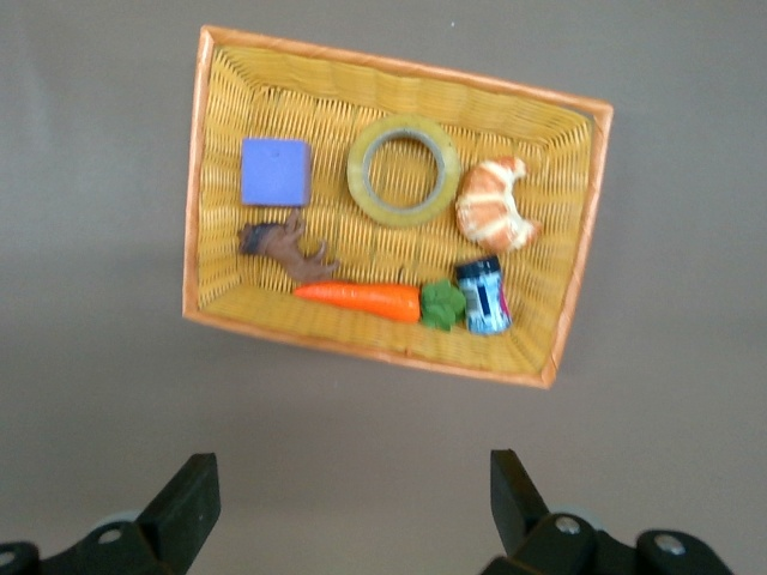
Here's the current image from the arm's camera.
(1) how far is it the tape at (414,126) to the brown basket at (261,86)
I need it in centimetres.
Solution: 16.5 cm
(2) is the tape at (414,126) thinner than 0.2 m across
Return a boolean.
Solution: True
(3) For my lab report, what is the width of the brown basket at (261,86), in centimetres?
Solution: 39.4 cm
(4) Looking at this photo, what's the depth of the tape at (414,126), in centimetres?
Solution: 45.1 cm
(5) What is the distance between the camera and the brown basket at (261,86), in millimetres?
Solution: 476 mm
